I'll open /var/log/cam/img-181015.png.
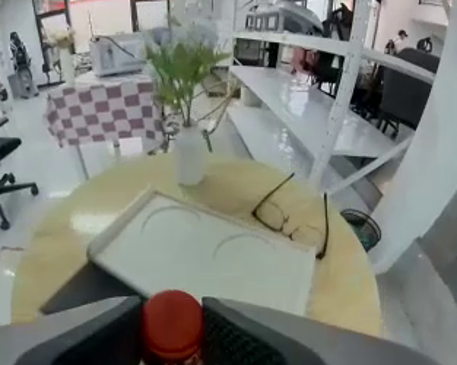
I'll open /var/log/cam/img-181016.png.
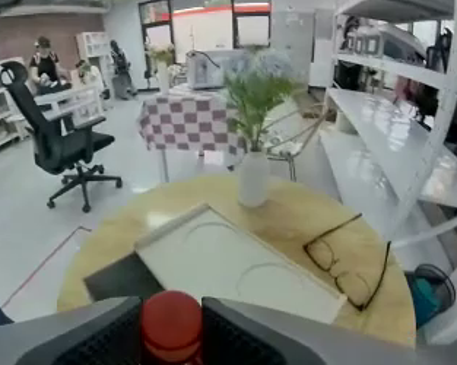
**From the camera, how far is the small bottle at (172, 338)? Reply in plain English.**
Along the camera's viewing axis, the small bottle at (172, 338) is 0.086 m out.

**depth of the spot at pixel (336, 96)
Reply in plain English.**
The spot at pixel (336, 96) appears at a camera distance of 2.038 m.

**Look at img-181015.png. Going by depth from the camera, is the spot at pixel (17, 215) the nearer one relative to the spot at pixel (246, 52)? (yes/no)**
yes

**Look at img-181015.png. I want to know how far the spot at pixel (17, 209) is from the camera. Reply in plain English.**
Relative to the camera, the spot at pixel (17, 209) sits at a depth of 1.126 m.

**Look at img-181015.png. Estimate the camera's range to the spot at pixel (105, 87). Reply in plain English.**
The spot at pixel (105, 87) appears at a camera distance of 0.998 m.

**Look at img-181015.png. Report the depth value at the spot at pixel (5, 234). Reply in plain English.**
The distance between the lens and the spot at pixel (5, 234) is 0.944 m.

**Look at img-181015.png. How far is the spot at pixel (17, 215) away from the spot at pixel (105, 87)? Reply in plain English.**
Measured point to point, the spot at pixel (17, 215) and the spot at pixel (105, 87) are 1.131 m apart.

